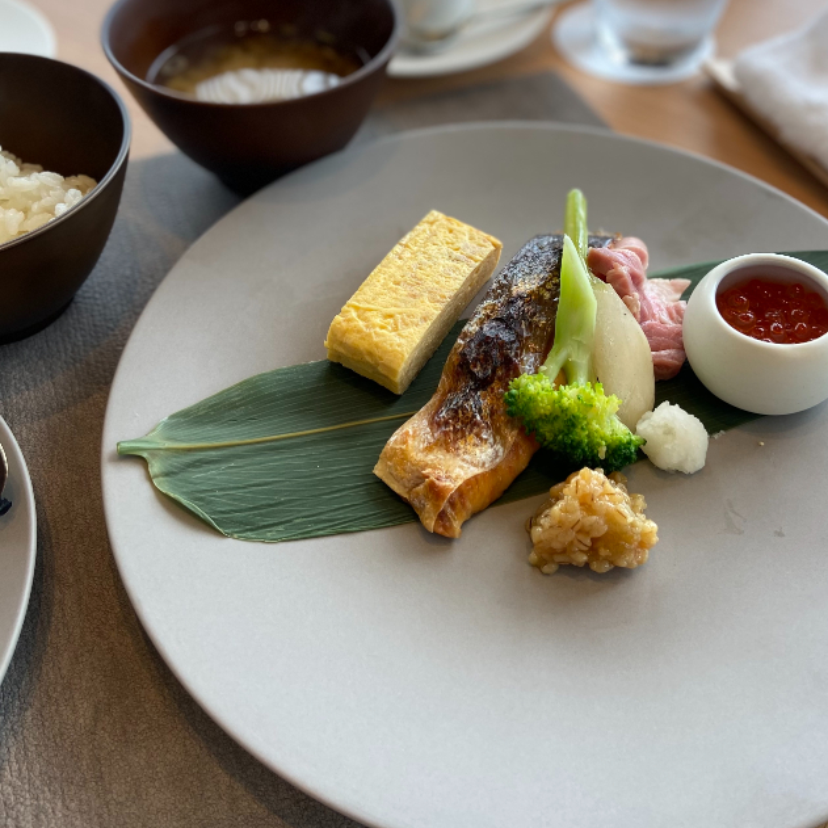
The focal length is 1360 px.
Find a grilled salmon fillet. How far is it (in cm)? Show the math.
Position in the image: (474, 399)
Opposite edges: (424, 525), (553, 236)
Size in pixels = √((553 - 424)² + (525 - 236)²) = 316 px
True size ≈ 10.6 cm
Distance from the camera = focal length · true size / size in pixels = 1360 · 10.6 / 316 = 45.6 cm
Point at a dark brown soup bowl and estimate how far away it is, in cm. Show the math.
Position in the image: (252, 0)
Opposite edges: (110, 58), (391, 55)
Size in pixels = √((391 - 110)² + (58 - 55)²) = 281 px
True size ≈ 11.5 cm
Distance from the camera = focal length · true size / size in pixels = 1360 · 11.5 / 281 = 55.7 cm
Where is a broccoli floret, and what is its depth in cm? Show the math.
Position in the image: (572, 354)
Opposite edges: (572, 189), (578, 465)
Size in pixels = √((578 - 572)² + (465 - 189)²) = 276 px
True size ≈ 9.1 cm
Distance from the camera = focal length · true size / size in pixels = 1360 · 9.1 / 276 = 44.8 cm
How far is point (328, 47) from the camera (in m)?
0.583
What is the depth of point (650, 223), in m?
0.531
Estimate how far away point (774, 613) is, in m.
0.425
